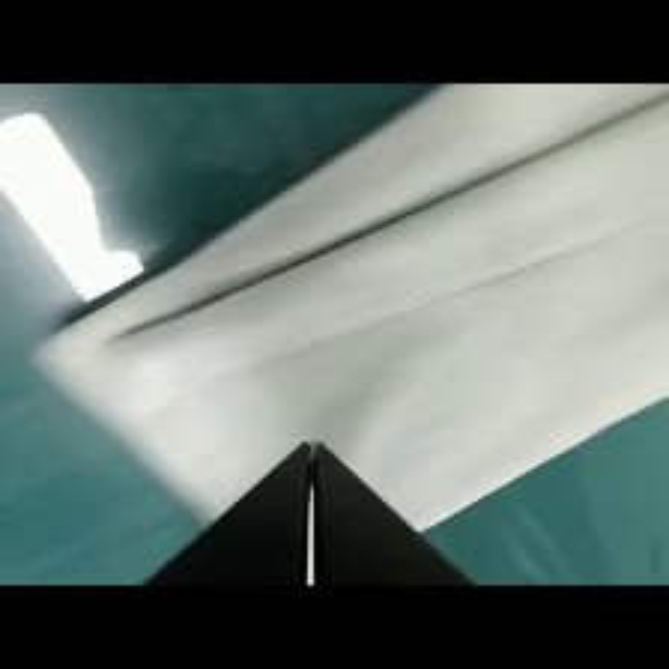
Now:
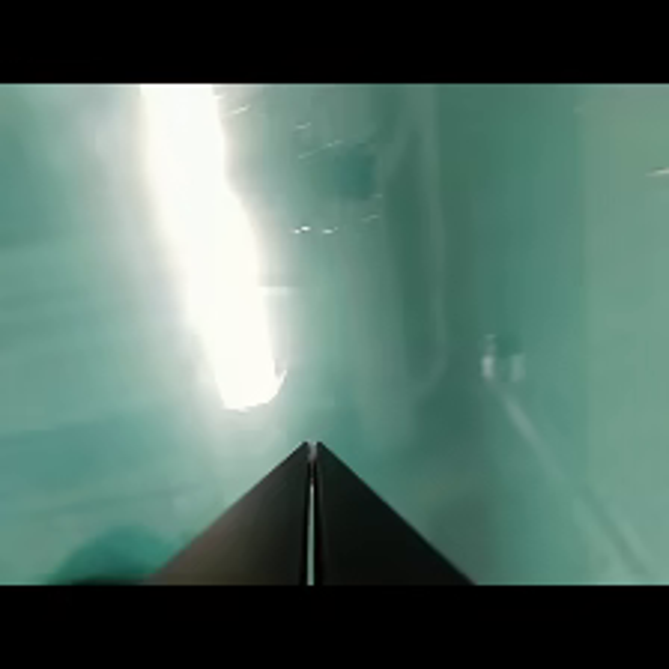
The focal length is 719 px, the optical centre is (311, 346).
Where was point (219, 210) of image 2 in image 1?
out of view
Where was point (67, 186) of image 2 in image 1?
out of view
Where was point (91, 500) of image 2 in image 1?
out of view
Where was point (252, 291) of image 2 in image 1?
out of view
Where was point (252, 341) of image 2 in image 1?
out of view
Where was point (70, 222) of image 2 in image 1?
out of view
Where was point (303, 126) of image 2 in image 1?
out of view
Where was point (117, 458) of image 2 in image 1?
out of view
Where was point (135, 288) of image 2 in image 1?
out of view
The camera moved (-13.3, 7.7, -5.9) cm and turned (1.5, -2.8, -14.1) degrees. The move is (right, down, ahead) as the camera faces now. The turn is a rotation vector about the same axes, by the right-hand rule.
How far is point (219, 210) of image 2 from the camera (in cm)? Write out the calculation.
Same point in image 1: out of view, so can't triangulate
Depth by eye ≈ 35.5 cm
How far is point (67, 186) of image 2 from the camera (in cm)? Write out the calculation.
Same point in image 1: out of view, so can't triangulate
Depth by eye ≈ 35.1 cm
